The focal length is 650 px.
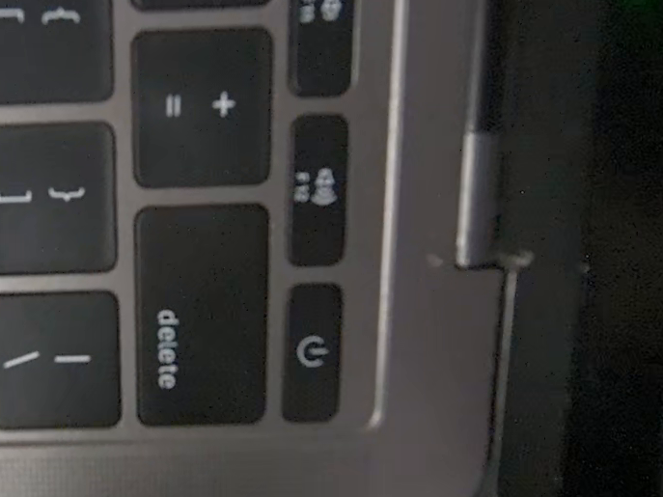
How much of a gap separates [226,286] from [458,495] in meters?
0.042

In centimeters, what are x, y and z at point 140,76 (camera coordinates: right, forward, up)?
(-2.1, 7.0, 1.8)

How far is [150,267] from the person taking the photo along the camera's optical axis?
7.2 cm

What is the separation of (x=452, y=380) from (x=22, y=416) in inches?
2.10

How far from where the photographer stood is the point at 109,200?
7.1 centimetres

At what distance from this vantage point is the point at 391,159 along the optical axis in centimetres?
8.2

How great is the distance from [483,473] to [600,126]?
4.2 centimetres

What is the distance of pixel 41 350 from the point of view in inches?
2.63

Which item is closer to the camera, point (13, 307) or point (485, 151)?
point (13, 307)

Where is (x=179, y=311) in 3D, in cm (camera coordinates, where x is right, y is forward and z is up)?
(-1.7, 7.2, -0.7)

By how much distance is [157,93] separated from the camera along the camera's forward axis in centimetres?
7.1

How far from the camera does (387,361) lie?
0.278ft

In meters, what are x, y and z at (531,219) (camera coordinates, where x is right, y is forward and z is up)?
(0.021, 0.088, 0.003)

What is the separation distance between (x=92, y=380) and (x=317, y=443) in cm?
2.8

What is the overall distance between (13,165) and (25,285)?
0.042 feet

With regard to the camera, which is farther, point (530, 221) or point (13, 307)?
point (530, 221)

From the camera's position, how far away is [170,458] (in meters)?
0.074

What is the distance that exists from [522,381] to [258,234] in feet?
0.123

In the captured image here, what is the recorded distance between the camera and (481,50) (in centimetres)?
8.3

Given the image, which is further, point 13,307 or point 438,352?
point 438,352

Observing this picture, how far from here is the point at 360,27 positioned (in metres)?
0.078
